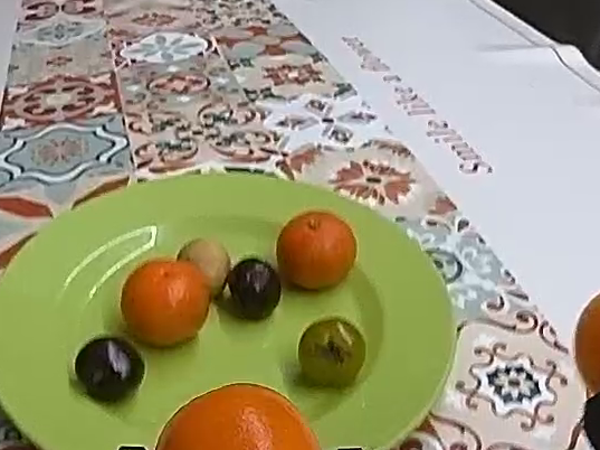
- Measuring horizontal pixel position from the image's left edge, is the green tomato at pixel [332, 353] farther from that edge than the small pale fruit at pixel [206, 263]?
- Yes.
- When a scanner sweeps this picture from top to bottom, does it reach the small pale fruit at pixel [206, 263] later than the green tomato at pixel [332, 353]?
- No.
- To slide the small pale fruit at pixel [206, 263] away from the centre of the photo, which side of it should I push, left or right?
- Right.
